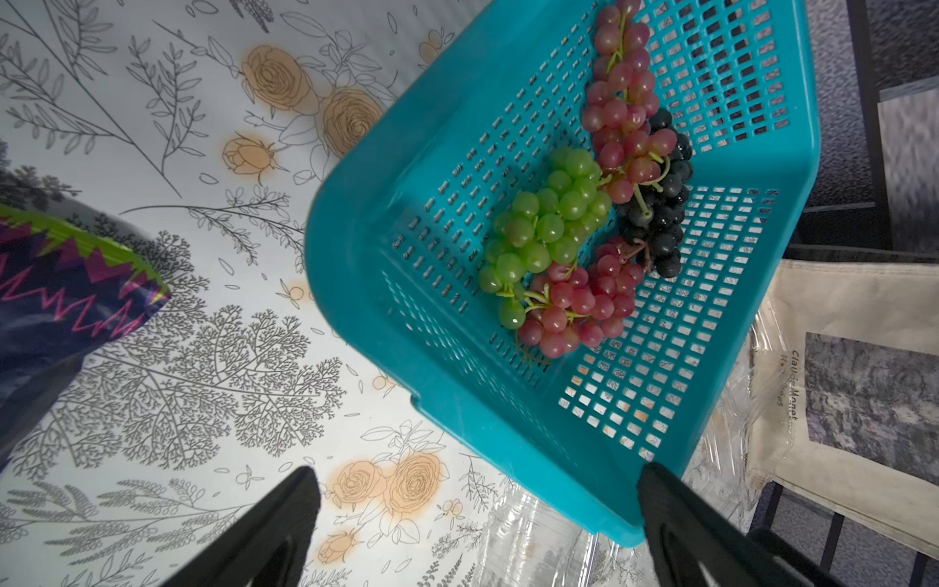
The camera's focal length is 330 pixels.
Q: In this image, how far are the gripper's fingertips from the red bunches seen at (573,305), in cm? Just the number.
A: 17.2
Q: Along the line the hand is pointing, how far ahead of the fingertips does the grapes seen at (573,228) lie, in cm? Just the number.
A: 16.5
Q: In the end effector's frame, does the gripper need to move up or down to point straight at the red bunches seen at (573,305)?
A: down
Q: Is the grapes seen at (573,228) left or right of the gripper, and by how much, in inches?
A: 2.8 right
